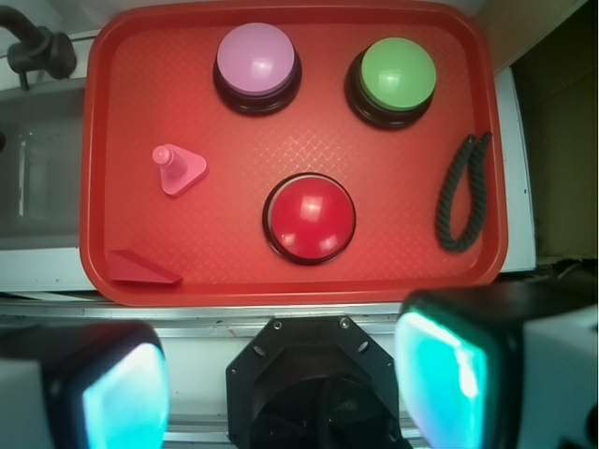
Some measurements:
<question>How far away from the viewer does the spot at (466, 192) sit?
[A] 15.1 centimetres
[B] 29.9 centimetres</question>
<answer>[B]</answer>
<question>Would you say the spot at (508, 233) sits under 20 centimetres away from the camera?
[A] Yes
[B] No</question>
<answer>[B]</answer>
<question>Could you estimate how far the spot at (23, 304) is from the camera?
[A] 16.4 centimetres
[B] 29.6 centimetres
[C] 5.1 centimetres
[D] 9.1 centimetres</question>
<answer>[B]</answer>
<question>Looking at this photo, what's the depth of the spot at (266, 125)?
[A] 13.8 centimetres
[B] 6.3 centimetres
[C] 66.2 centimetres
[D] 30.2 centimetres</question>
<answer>[D]</answer>
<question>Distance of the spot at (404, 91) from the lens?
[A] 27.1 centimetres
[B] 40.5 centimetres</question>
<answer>[A]</answer>
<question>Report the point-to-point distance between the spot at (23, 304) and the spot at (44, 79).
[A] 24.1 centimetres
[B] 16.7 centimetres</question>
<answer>[A]</answer>
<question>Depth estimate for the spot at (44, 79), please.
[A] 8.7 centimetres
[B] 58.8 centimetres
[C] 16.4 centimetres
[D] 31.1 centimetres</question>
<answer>[D]</answer>
